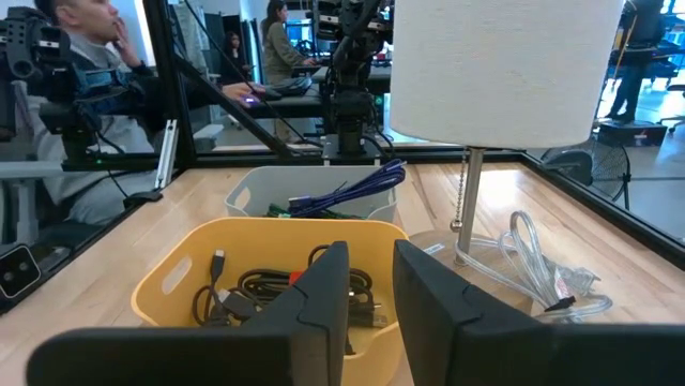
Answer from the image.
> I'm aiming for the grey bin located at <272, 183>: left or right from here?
left
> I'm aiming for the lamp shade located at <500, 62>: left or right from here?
right
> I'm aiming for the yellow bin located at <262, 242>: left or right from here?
left
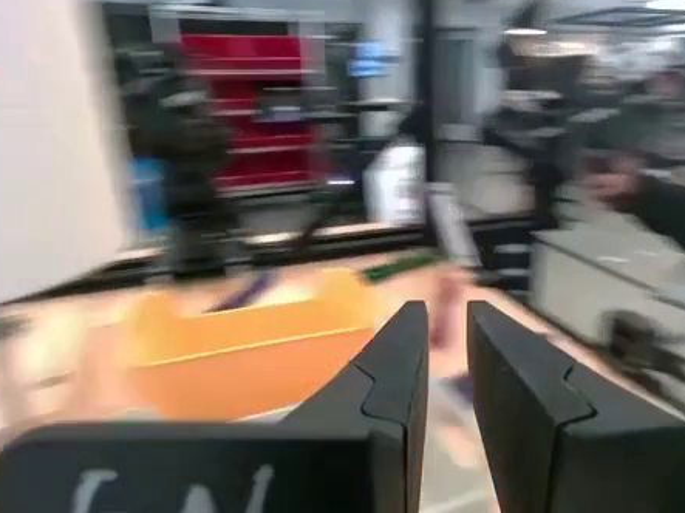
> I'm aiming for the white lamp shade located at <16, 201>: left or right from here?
left
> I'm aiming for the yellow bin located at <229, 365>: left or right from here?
left
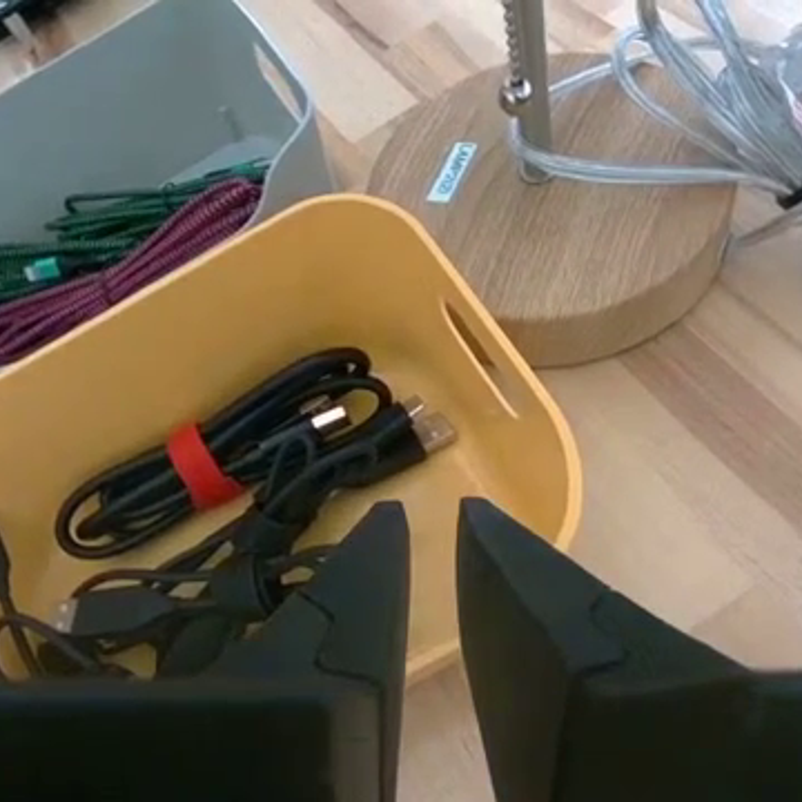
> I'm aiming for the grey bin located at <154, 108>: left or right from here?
left
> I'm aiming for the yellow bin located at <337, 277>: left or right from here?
left
